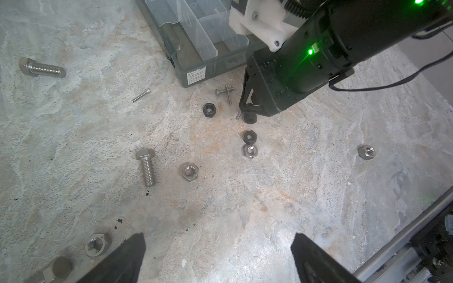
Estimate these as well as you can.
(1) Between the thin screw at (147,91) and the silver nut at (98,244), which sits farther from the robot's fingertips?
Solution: thin screw
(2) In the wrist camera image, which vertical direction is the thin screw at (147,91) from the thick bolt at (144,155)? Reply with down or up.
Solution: up
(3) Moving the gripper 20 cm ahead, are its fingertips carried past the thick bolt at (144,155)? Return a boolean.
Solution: true
